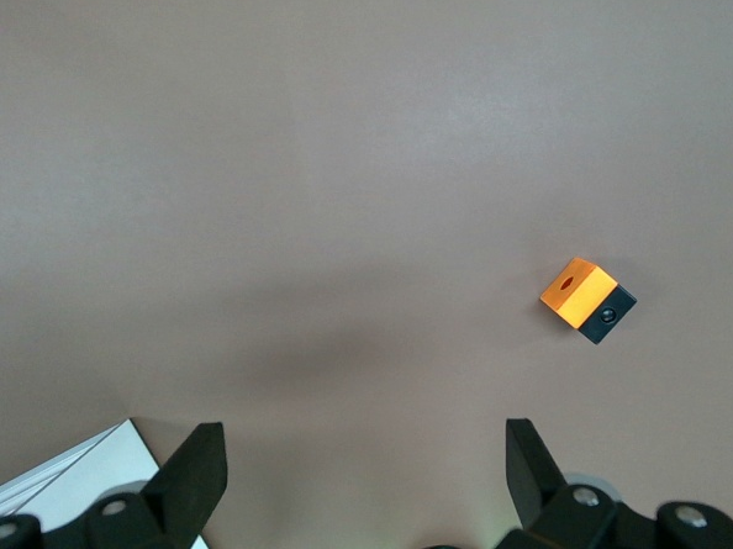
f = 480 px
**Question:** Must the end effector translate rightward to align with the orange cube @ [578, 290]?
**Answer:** Yes.

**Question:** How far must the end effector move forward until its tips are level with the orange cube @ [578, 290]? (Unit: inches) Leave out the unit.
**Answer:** 15.2

